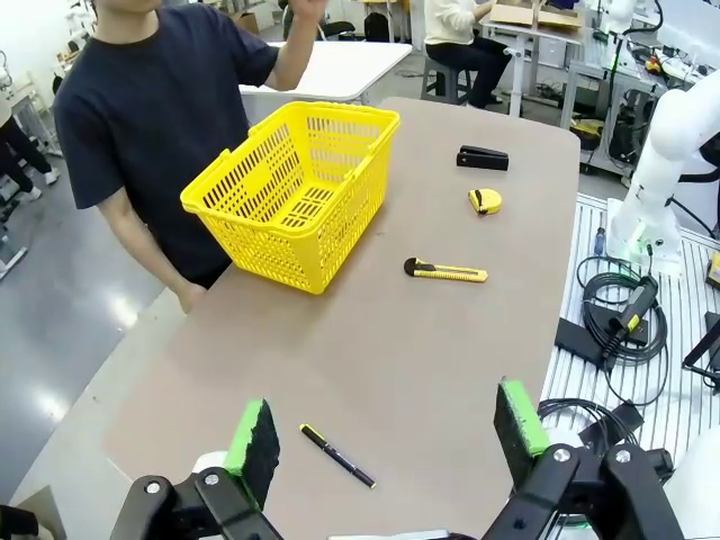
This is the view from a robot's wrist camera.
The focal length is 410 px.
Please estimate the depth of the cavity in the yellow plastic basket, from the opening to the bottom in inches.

Approximately 7.3 in.

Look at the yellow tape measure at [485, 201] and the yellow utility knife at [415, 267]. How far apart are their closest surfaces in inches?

Approximately 5.7 in.

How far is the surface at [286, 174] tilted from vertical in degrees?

Approximately 9 degrees.

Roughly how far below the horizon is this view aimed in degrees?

Approximately 49 degrees.

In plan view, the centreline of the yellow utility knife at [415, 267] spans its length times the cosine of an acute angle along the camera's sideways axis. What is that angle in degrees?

Approximately 12 degrees.

